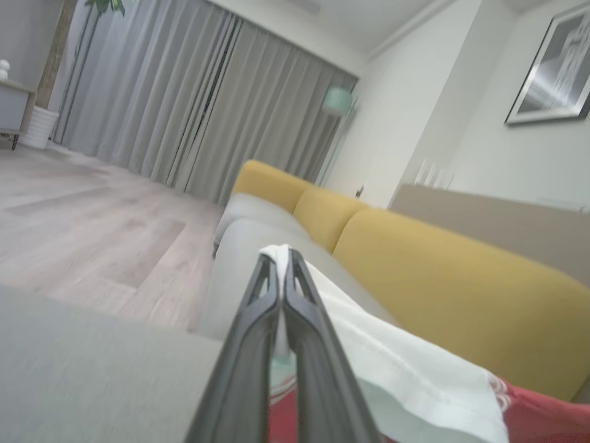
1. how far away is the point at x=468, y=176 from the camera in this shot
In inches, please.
Around 71.5 in.
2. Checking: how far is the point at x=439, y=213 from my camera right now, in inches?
Around 60.4 in.
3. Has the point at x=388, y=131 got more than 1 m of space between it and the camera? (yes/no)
Yes.
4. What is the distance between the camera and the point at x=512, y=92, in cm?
Around 174.7 cm.
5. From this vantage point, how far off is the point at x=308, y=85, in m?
Around 3.566 m.
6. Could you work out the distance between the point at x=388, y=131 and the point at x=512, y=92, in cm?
Around 81.6 cm.
